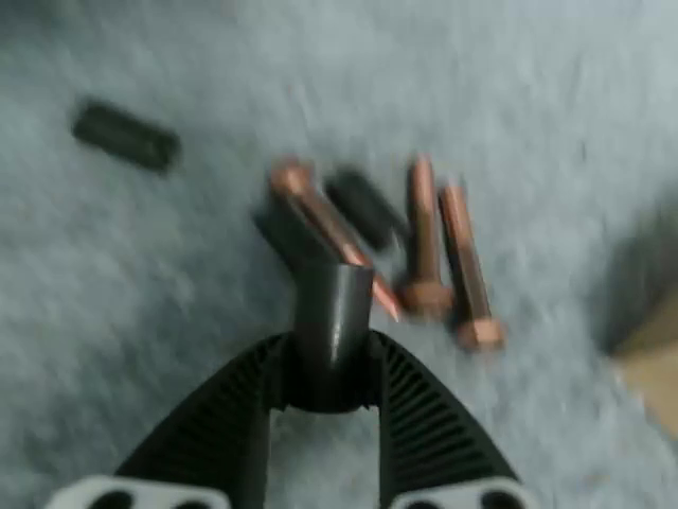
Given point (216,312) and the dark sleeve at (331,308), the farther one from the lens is point (216,312).
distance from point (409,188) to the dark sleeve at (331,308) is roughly 3.6 inches
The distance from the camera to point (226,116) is 7.7 inches.
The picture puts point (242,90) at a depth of 8.0 inches.
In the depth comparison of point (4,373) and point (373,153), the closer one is point (4,373).
